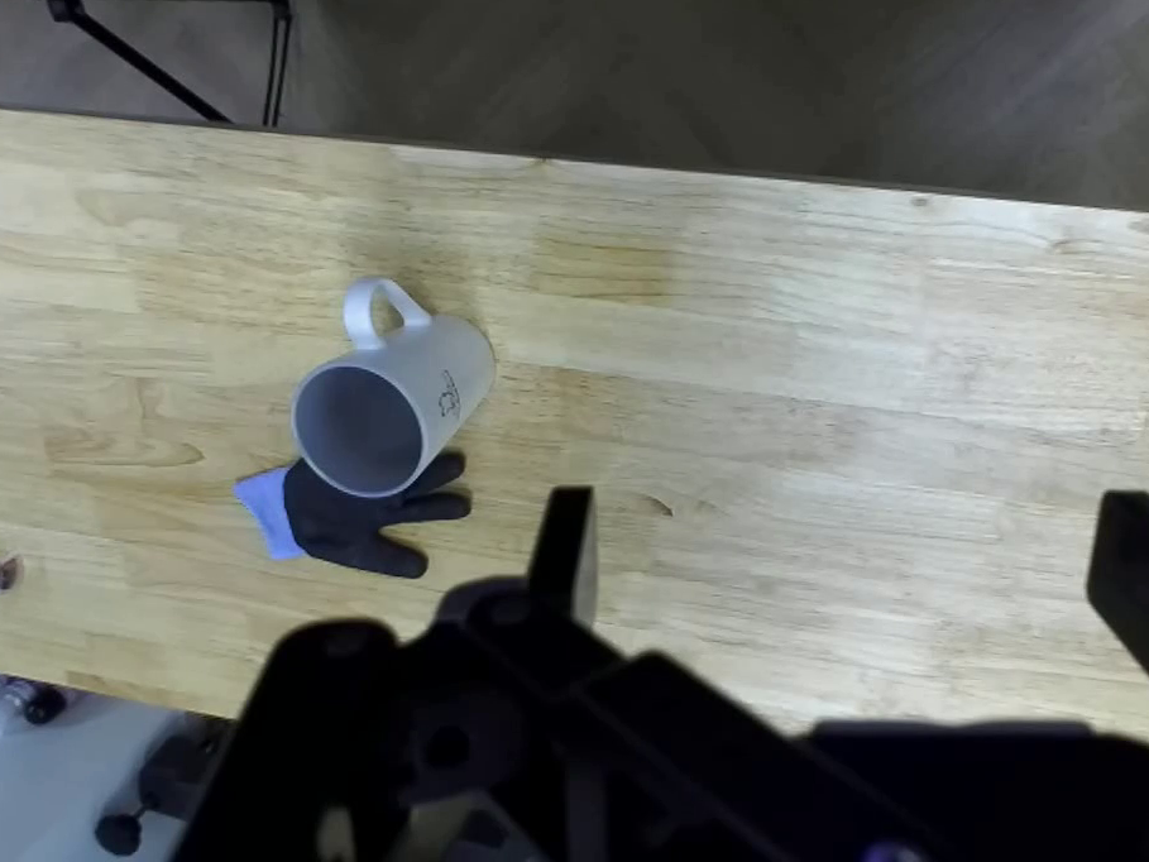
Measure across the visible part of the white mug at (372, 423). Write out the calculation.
True size ≈ 12.5 cm
Endpoints: (338, 488), (431, 316)
Apparent size = √((431 − 338)² + (488 − 316)²) = 196 px
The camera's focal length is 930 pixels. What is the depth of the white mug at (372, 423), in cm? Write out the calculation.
Depth = focal length × true size / apparent size = 930 × 12.5 / 196 = 59.3 cm
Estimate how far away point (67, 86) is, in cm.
139.3
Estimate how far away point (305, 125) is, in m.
1.325
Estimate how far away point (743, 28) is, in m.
1.165
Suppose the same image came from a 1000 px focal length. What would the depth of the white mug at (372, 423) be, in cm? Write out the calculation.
Depth = focal length × true size / apparent size = 1000 × 12.5 / 196 = 63.8 cm
